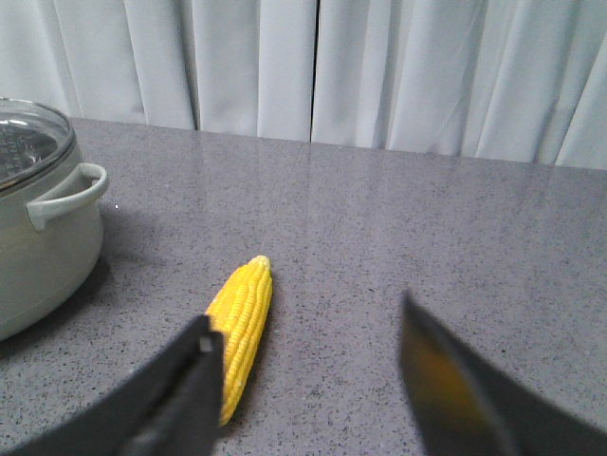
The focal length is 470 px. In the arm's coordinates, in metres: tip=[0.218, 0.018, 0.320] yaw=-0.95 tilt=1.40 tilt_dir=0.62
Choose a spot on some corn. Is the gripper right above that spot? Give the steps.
Corn: pixel (239, 308)
Going straight down, the gripper lands: below the picture
Error right in the picture: about -0.052 m
Error up in the picture: about 0.199 m
Picture right, in the arm's axes = (cos(yaw), sin(yaw)) = (cos(-0.95), sin(-0.95)) = (0.582, -0.813)
Picture up, in the arm's axes = (-sin(yaw), cos(yaw)) = (0.813, 0.582)
Move = error right * picture right + error up * picture up = -0.052 * (0.582, -0.813) + 0.199 * (0.813, 0.582) = (0.132, 0.158) m
New position = tip + move = (0.218, 0.018) + (0.132, 0.158) = (0.350, 0.176) m
Distance to move = sqrt(0.132^2 + 0.158^2) = 0.206 m
Lined up (within 0.02 m)? 0.206 >= 0.02, so no
